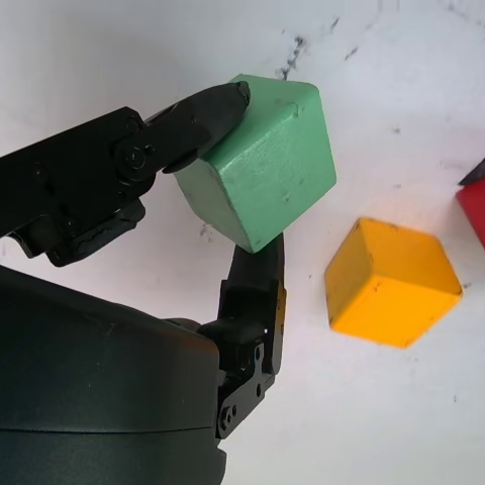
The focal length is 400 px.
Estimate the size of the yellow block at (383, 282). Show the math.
True size ≈ 7.0 cm
Edge pixels: (328, 267), (455, 302)
Size in pixels = √((455 − 328)² + (302 − 267)²) = 132 px
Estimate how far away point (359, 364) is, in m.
0.322
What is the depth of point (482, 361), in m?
0.294
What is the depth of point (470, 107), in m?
0.175
